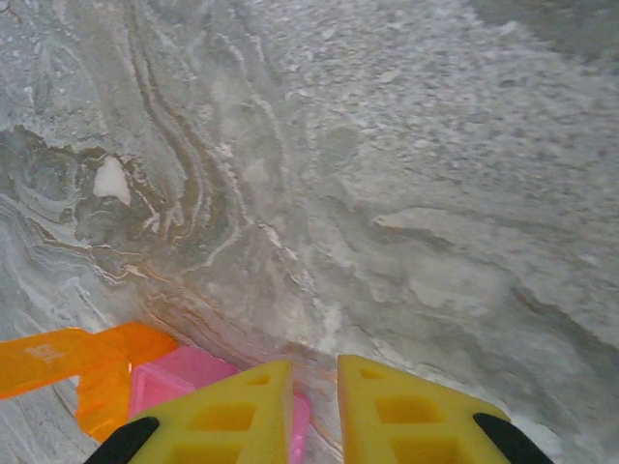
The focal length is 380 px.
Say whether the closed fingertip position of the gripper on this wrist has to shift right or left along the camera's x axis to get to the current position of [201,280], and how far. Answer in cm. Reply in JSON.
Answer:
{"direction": "left", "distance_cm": 4.1}

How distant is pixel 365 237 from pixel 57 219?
0.468 feet

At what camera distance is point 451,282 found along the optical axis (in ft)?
0.331

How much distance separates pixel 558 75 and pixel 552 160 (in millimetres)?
19

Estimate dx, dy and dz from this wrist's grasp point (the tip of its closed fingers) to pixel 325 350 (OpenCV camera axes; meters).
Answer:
(0.004, 0.002, 0.025)

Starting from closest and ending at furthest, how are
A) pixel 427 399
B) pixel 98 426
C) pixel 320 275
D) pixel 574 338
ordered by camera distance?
pixel 427 399
pixel 574 338
pixel 320 275
pixel 98 426

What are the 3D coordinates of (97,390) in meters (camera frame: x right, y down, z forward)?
(-0.076, 0.056, 0.134)

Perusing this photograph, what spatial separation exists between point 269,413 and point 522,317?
0.068m

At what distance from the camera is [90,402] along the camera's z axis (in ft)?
0.444

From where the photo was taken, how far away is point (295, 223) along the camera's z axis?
0.119m

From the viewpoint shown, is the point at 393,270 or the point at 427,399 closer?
the point at 427,399

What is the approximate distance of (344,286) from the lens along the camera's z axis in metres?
0.114

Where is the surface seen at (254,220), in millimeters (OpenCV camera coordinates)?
(-18, -4, 125)

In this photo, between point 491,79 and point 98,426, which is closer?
point 491,79

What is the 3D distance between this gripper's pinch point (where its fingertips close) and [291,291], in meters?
0.034

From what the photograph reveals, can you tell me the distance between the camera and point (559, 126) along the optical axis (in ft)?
0.287

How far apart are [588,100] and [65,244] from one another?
0.195 meters

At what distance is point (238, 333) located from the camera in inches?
5.20

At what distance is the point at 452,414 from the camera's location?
6.3 centimetres

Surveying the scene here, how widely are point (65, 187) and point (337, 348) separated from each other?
0.450 feet

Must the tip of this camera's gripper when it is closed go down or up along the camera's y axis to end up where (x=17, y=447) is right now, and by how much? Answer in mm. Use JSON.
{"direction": "down", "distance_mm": 79}

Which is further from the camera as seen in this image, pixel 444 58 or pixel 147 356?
pixel 147 356

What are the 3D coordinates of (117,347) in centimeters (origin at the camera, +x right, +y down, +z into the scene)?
(-6.9, 4.1, 13.3)

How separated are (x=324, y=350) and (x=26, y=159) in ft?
0.537

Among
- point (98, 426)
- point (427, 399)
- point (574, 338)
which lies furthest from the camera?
point (98, 426)

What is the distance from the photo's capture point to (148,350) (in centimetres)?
13.8

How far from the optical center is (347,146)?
0.109 m
